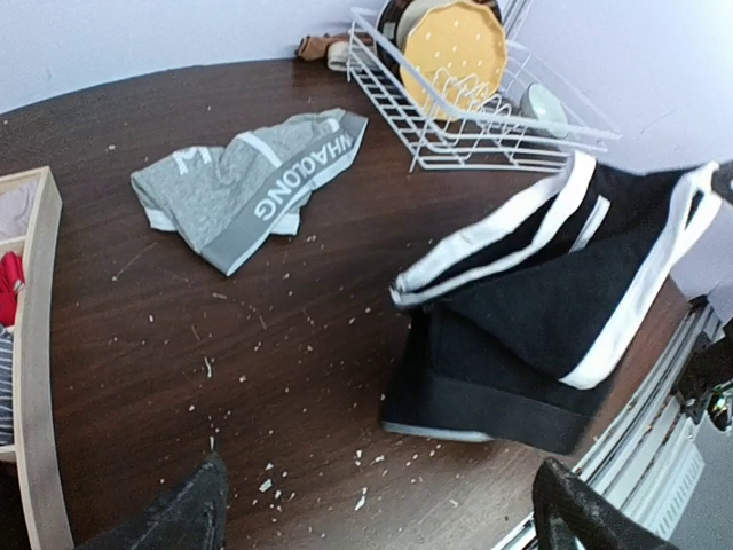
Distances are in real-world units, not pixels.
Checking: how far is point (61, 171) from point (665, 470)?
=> Approx. 76.5 centimetres.
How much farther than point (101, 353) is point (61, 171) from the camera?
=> Approx. 7.3 centimetres.
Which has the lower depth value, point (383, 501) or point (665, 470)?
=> Point (383, 501).
